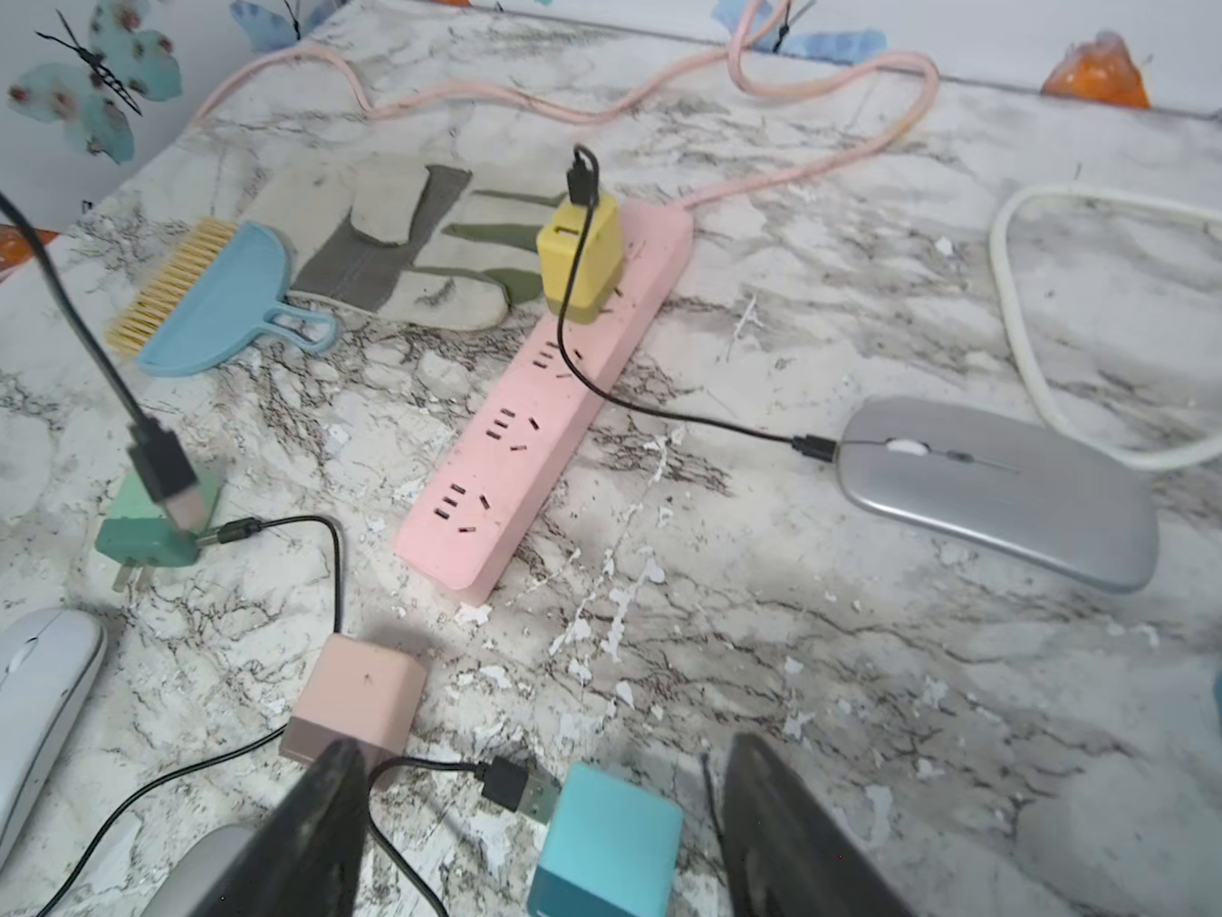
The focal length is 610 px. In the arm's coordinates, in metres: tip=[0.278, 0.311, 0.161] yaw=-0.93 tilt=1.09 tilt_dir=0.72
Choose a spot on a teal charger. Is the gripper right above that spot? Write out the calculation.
Teal charger: pixel (601, 870)
Going straight down, the gripper lands at: (594, 840)
Gap right in the image ≈ 0.002 m
Gap up in the image ≈ -0.008 m
Image right, in the arm's axes = (cos(yaw), sin(yaw)) = (cos(-0.93), sin(-0.93)) = (0.598, -0.802)
Image up, in the arm's axes = (-sin(yaw), cos(yaw)) = (0.802, 0.598)
Move = gap right × image right + gap up × image up = 0.002 × (0.598, -0.802) + (-0.008) × (0.802, 0.598) = (-0.005, -0.006) m
Goal = tip + move = (0.278, 0.311) + (-0.005, -0.006) = (0.273, 0.305) m
Distance to move = √((-0.005)² + (-0.006)²) = 0.008 m
Lined up (within 0.02 m)? 0.008 < 0.02, so yes
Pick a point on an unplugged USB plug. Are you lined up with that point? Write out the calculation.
Unplugged USB plug: pixel (520, 788)
Going straight down, the gripper lands at: (594, 840)
Gap right in the image ≈ -0.028 m
Gap up in the image ≈ 0.016 m
Image right, in the arm's axes = (cos(yaw), sin(yaw)) = (cos(-0.93), sin(-0.93)) = (0.598, -0.802)
Image up, in the arm's axes = (-sin(yaw), cos(yaw)) = (0.802, 0.598)
Move = gap right × image right + gap up × image up = -0.028 × (0.598, -0.802) + 0.016 × (0.802, 0.598) = (-0.004, 0.032) m
Goal = tip + move = (0.278, 0.311) + (-0.004, 0.032) = (0.274, 0.343) m
Distance to move = √((-0.004)² + 0.032²) = 0.032 m
Lined up (within 0.02 m)? 0.032 ≥ 0.02, so no
